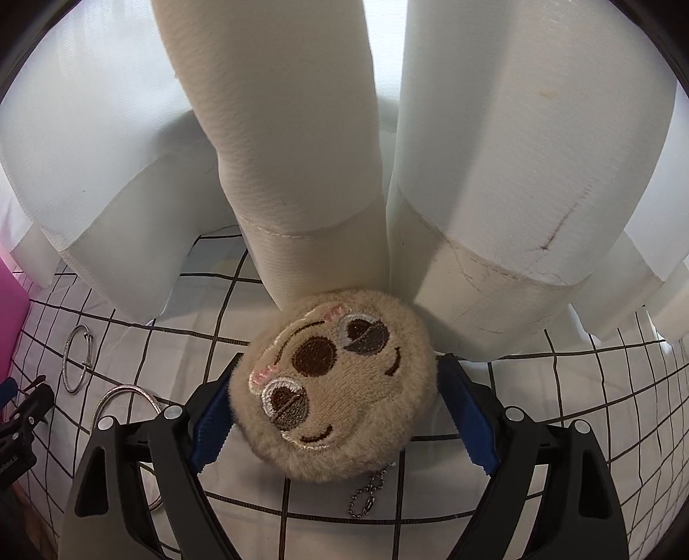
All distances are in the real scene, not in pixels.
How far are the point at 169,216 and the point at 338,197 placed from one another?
0.132 m

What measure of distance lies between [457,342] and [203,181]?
0.172 metres

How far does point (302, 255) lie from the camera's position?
0.259 feet

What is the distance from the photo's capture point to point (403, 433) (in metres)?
0.072

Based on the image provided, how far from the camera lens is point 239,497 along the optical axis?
0.084 m

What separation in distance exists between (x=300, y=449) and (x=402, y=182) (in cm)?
8.7

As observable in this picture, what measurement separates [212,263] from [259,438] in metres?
0.119

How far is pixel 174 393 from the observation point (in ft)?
0.352

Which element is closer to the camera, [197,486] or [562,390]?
[197,486]

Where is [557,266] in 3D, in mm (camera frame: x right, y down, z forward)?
(60, -8, 57)

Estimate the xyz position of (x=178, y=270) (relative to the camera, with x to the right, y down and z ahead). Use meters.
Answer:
(-0.107, -0.015, 0.146)

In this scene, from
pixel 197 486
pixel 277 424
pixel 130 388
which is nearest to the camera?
pixel 197 486

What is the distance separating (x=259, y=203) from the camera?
0.214 feet

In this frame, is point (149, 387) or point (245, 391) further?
point (149, 387)

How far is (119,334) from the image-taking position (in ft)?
0.402

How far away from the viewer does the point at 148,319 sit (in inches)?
5.00

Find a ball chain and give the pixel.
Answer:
(368,493)

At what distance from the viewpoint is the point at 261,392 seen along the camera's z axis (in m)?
0.078
